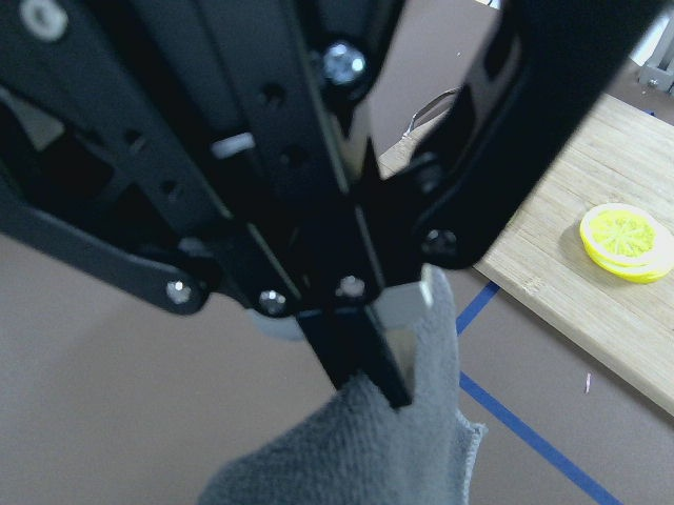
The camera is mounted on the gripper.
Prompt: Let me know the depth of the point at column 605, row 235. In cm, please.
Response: 38.1cm.

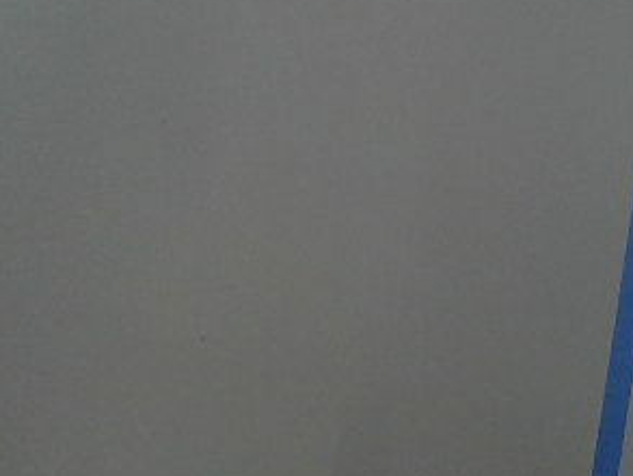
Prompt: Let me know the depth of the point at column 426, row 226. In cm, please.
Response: 40.5cm.

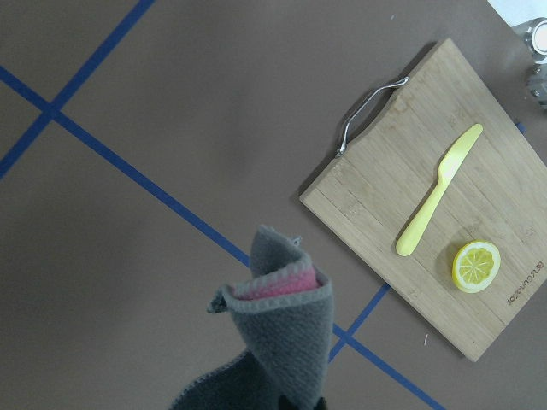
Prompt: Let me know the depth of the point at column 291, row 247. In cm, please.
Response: 18.3cm.

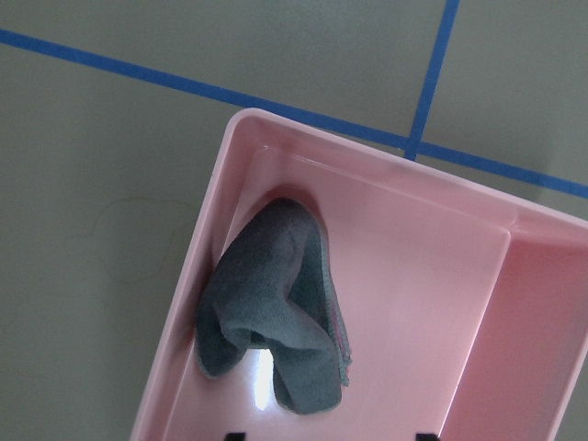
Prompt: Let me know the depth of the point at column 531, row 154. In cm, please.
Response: 34.9cm.

